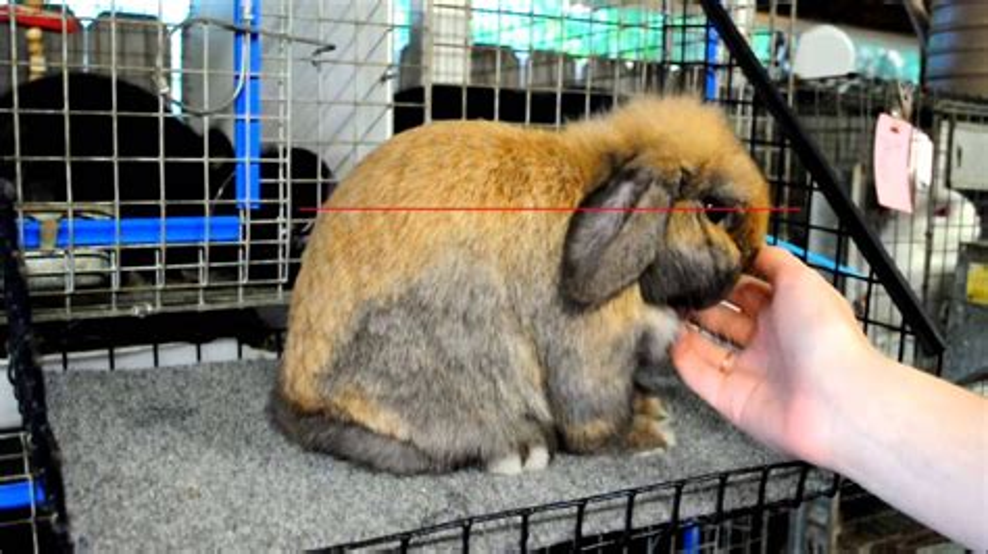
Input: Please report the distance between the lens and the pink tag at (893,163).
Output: Approximately 117.1 centimeters.
